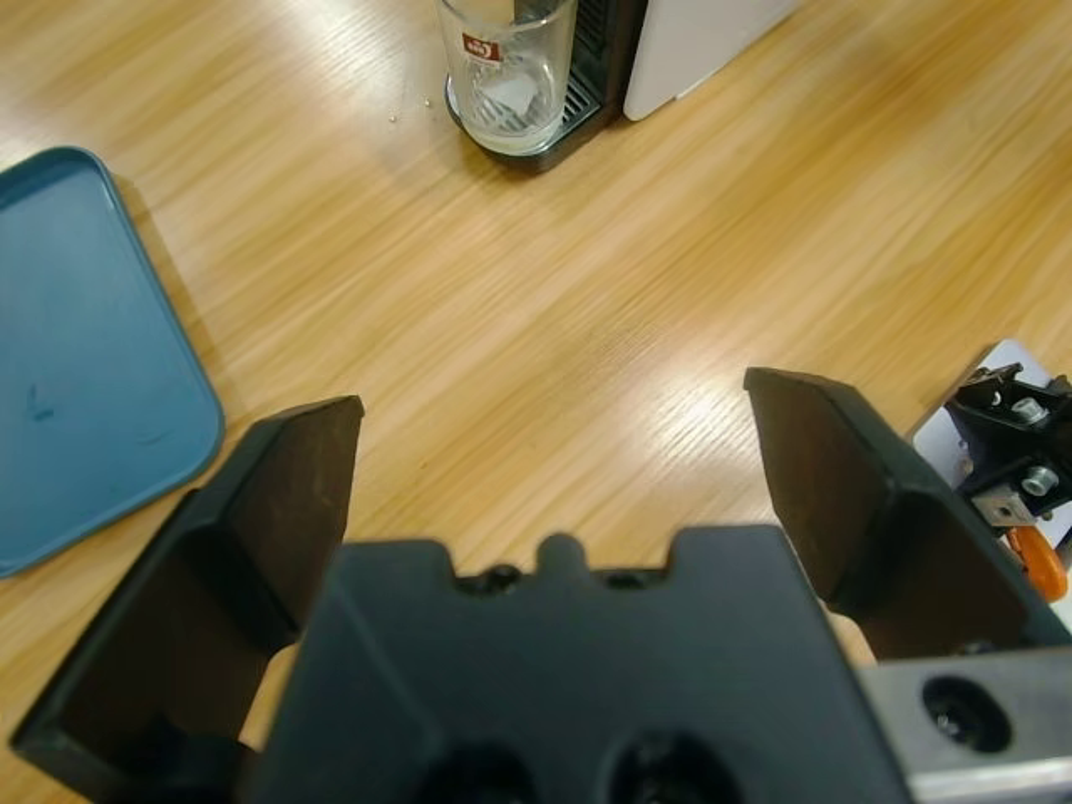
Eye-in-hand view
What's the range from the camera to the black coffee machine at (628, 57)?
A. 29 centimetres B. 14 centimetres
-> A. 29 centimetres
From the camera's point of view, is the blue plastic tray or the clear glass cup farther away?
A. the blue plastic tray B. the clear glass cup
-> A. the blue plastic tray
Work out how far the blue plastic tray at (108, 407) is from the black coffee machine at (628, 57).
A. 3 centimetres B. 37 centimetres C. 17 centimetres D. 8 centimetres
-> B. 37 centimetres
